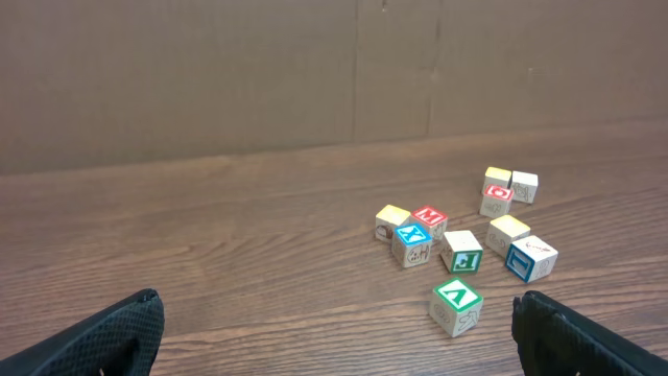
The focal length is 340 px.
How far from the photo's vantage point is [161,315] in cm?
8.6

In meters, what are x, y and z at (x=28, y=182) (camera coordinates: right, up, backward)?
(-0.482, 0.010, -0.528)

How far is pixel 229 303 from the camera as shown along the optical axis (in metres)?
0.312

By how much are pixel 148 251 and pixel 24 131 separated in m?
0.367

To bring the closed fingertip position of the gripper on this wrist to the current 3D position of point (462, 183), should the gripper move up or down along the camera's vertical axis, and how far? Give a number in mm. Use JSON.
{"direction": "up", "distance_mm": 42}

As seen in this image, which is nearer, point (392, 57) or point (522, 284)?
point (522, 284)

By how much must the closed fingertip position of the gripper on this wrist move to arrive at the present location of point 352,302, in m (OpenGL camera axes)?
(0.017, -0.070, -0.215)

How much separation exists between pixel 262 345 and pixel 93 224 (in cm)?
30.1

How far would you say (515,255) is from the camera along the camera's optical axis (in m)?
0.332

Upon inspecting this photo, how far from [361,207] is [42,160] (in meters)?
0.542

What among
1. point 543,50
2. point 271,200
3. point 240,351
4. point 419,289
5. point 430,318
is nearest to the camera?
point 240,351

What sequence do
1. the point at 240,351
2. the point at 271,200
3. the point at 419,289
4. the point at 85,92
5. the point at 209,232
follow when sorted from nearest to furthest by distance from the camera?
the point at 240,351
the point at 419,289
the point at 209,232
the point at 271,200
the point at 85,92

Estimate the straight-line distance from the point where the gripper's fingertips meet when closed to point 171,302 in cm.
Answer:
4.3

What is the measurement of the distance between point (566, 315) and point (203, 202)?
1.509 feet

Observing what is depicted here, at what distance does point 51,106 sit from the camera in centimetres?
52.8

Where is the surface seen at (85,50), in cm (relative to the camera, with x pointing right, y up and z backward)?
(-37.4, 20.7, -50.2)

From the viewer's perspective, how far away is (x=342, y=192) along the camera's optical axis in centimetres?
48.1

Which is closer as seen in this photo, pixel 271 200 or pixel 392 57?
pixel 271 200

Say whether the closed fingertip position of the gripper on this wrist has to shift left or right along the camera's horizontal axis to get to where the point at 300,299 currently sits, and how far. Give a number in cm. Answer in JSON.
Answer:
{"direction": "left", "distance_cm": 3.1}

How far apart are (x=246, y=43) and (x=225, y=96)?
9.3 cm

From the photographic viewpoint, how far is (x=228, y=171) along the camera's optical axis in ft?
1.798

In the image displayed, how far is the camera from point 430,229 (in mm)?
359

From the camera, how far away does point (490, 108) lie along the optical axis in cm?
65.7

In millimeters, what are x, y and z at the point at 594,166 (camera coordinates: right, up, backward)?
(416, 36, -538)

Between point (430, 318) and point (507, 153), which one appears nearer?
point (430, 318)

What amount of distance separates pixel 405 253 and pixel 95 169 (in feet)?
1.735

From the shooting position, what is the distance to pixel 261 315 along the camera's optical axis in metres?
0.299
